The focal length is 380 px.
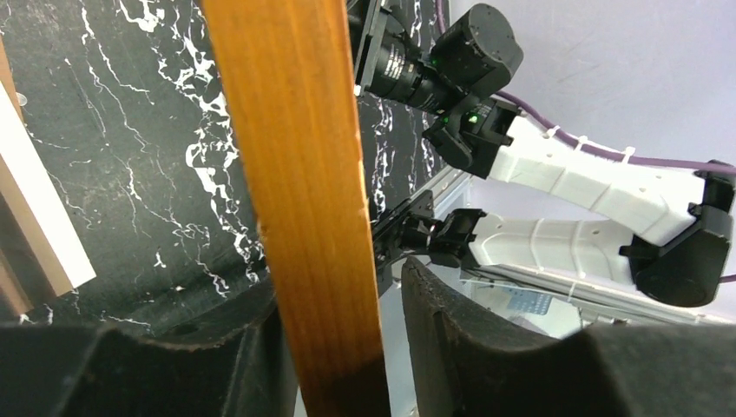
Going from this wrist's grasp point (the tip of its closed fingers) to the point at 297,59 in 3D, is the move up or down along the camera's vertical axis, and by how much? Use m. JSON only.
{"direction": "up", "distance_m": 0.039}

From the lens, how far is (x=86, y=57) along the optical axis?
26.0 cm

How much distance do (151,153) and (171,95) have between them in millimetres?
51

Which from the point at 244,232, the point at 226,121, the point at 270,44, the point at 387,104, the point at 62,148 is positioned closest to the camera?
the point at 270,44

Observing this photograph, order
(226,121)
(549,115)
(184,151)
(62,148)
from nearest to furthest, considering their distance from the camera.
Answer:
(62,148) < (184,151) < (226,121) < (549,115)

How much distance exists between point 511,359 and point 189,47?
35.4 cm

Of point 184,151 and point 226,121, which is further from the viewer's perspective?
point 226,121

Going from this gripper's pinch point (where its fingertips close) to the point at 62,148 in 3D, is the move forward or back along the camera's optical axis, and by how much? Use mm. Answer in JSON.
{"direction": "forward", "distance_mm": 109}

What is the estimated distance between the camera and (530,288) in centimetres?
85.1

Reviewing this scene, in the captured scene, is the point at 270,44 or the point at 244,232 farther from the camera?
the point at 244,232

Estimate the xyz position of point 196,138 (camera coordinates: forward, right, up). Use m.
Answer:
(0.334, -0.147, 0.066)

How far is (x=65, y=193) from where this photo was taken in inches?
10.40

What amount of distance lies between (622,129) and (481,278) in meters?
0.450

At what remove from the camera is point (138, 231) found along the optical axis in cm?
31.0

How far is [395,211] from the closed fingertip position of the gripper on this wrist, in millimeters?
490

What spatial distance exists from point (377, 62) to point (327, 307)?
1.034 feet

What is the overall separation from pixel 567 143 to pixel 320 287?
1.266 feet

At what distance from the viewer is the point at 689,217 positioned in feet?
1.080

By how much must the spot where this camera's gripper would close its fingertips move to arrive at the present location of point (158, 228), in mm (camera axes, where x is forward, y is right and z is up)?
(173, -173, 3)

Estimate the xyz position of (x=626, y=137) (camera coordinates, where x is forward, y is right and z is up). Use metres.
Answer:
(0.631, 0.451, 0.127)

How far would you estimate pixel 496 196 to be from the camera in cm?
84.6

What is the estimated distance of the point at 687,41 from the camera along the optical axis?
53.1cm

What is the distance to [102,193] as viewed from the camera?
0.284m

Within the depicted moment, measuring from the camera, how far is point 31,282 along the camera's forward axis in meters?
0.256

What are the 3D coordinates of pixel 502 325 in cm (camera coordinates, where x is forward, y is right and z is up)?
(7.6, 2.9, -2.3)

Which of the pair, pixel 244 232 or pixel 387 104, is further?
pixel 387 104

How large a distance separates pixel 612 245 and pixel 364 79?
325mm
